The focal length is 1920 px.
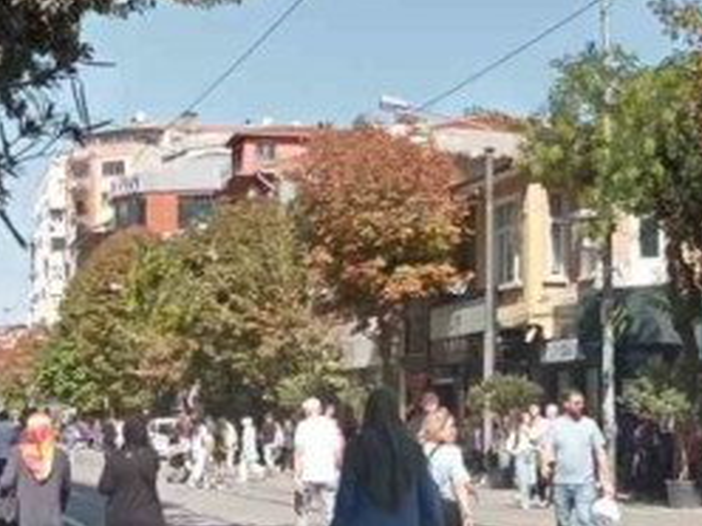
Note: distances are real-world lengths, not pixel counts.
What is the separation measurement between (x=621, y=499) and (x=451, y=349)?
17.7m

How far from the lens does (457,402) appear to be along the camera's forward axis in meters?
54.6

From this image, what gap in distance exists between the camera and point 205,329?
2345 inches

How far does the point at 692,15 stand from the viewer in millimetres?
29675

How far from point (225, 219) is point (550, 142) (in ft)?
84.1

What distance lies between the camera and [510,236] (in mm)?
49463

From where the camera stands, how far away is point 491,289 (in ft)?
140

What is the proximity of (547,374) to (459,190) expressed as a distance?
5649mm

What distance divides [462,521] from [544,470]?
67.7 ft

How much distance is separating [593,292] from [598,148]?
766 cm

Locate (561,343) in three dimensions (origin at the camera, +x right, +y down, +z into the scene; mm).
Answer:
(4985, 1906, 45121)

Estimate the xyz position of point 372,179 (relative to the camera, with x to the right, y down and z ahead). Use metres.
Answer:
(0.54, -2.06, 47.70)

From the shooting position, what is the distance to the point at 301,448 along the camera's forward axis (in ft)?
68.6

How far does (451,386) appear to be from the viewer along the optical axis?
180 ft

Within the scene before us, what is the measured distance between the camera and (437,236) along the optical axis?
48.8 metres

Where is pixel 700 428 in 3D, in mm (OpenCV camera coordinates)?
(6534, 3094, 35570)

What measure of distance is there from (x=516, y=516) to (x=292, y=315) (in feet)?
89.6

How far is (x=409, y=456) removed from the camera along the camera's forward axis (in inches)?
465
